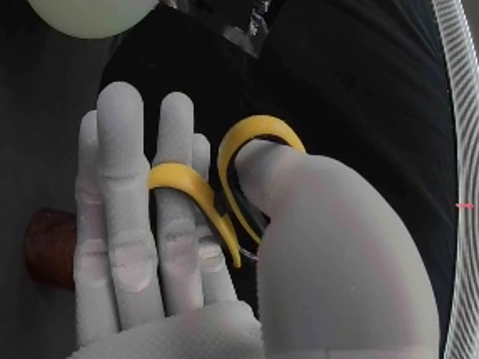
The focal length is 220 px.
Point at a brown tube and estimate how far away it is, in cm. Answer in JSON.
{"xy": [49, 242], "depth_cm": 20.2}
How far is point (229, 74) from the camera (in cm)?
68.9
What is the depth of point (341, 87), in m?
0.89
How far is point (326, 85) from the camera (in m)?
0.87
